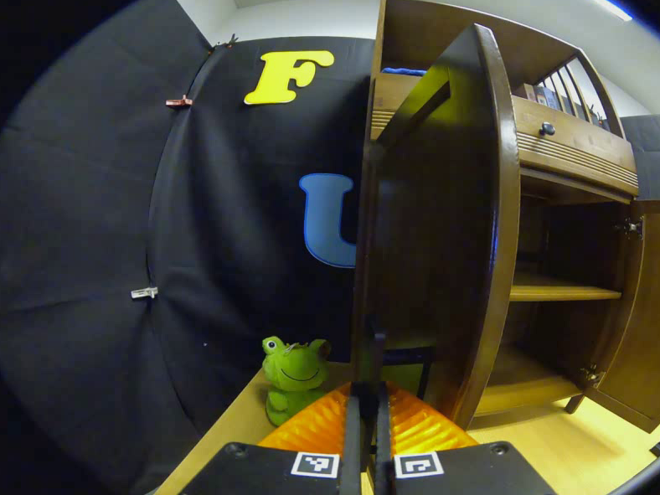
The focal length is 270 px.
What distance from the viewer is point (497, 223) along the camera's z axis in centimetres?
8.3

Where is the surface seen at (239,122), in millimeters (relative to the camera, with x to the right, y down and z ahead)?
(-319, -478, 786)

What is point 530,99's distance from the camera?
0.490m

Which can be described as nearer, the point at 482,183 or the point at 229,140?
the point at 482,183

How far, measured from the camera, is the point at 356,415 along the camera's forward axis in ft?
0.291

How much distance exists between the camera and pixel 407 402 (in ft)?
0.318

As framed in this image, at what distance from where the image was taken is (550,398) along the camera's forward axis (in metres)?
0.347

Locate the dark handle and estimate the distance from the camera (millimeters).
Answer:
(378, 350), 107 millimeters

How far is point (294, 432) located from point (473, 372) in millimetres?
77

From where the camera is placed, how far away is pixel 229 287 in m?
0.832

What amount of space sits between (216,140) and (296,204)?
1.284 feet

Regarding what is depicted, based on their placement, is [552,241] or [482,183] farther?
[552,241]

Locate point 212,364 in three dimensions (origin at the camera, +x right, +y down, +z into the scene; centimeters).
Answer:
(-45.4, 48.0, 84.2)

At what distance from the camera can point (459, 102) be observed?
0.104 metres

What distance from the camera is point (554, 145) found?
0.302 m

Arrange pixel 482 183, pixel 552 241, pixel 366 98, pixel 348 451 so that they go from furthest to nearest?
pixel 366 98, pixel 552 241, pixel 482 183, pixel 348 451

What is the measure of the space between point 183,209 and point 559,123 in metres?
1.018

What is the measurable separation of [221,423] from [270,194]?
2.338 ft

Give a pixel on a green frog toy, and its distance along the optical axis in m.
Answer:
[292, 375], 0.474 m
